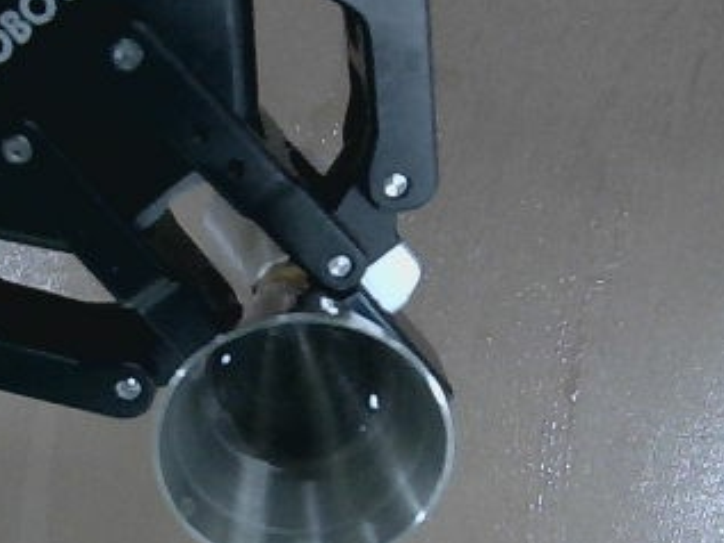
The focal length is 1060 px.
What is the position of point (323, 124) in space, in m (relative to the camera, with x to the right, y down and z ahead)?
(-0.014, -0.053, 0.391)

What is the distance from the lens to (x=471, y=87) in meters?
0.388

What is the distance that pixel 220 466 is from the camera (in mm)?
179

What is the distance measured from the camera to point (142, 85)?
179 mm

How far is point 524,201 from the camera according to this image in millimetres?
395

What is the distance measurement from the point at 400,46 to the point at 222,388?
0.067 meters

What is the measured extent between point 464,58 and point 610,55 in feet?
0.165

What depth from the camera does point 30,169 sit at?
0.597ft

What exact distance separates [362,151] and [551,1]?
207mm

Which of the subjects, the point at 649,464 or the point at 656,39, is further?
the point at 649,464

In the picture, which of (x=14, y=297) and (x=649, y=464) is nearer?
(x=14, y=297)

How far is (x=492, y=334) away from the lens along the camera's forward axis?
1.328ft

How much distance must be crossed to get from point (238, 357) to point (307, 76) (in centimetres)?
21.8

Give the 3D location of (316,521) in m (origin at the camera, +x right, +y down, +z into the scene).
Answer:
(-0.008, 0.043, 0.177)

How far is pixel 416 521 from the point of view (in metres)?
0.169

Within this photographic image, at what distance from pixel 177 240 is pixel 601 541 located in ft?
0.898

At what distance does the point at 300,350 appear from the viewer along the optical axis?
189 mm

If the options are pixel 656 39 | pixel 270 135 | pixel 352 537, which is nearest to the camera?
pixel 352 537

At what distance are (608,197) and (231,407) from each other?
0.241 m

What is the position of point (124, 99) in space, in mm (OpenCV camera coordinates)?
(-40, -29, 180)

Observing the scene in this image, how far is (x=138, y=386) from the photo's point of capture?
206mm

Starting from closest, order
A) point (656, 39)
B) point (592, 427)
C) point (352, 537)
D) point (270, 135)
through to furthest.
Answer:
point (352, 537), point (270, 135), point (656, 39), point (592, 427)
